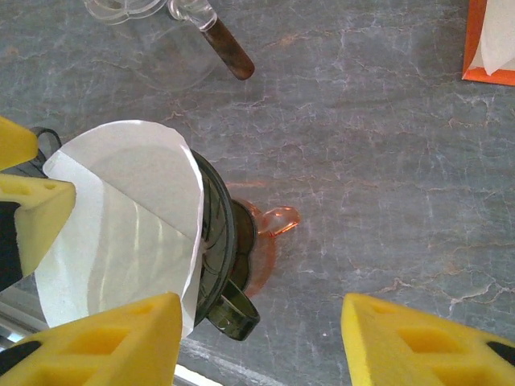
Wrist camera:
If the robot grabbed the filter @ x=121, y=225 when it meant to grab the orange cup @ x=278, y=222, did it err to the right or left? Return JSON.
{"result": "left"}
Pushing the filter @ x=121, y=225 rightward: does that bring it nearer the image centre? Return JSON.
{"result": "yes"}
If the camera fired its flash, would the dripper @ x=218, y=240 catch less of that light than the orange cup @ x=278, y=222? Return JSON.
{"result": "no"}
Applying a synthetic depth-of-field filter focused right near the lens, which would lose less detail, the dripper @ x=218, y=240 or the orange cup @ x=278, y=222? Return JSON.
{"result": "the dripper"}
